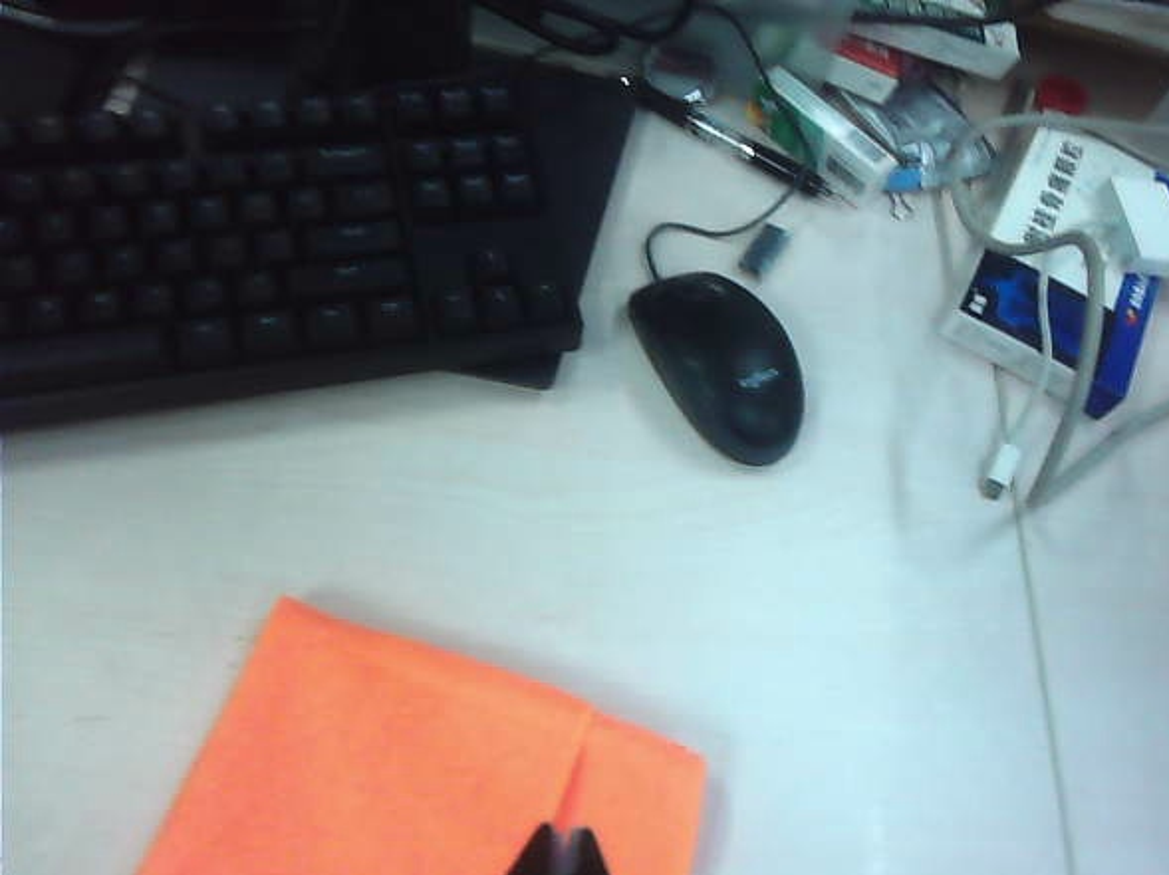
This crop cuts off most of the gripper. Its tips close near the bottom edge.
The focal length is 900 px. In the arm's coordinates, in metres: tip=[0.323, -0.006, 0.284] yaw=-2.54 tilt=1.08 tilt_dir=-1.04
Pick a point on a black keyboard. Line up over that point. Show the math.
Black keyboard: at (260, 199)
Spot straight below the gripper: below the picture
Gap right in the picture ≈ -0.136 m
Gap up in the picture ≈ 0.285 m
Picture right, in the arm's axes = (cos(yaw), sin(yaw)) = (cos(-2.54), sin(-2.54)) = (-0.824, -0.566)
Picture up, in the arm's axes = (-sin(yaw), cos(yaw)) = (0.566, -0.824)
Move = gap right × picture right + gap up × picture up = -0.136 × (-0.824, -0.566) + 0.285 × (0.566, -0.824) = (0.273, -0.158) m
Goal = tip + move = (0.323, -0.006) + (0.273, -0.158) = (0.596, -0.164) m
Length of the move = √(0.273² + (-0.158)²) = 0.315 m
Lined up before moving (within 0.02 m)? 0.315 ≥ 0.02, so no
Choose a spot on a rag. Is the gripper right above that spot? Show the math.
Rag: at (399, 796)
Spot straight below the gripper: below the picture
Gap right in the picture ≈ -0.043 m
Gap up in the picture ≈ 0.056 m
Picture right, in the arm's axes = (cos(yaw), sin(yaw)) = (cos(-2.54), sin(-2.54)) = (-0.824, -0.566)
Picture up, in the arm's axes = (-sin(yaw), cos(yaw)) = (0.566, -0.824)
Move = gap right × picture right + gap up × picture up = -0.043 × (-0.824, -0.566) + 0.056 × (0.566, -0.824) = (0.067, -0.022) m
Goal = tip + move = (0.323, -0.006) + (0.067, -0.022) = (0.390, -0.028) m
Length of the move = √(0.067² + (-0.022)²) = 0.071 m
Lined up (within 0.02 m)? 0.071 ≥ 0.02, so no
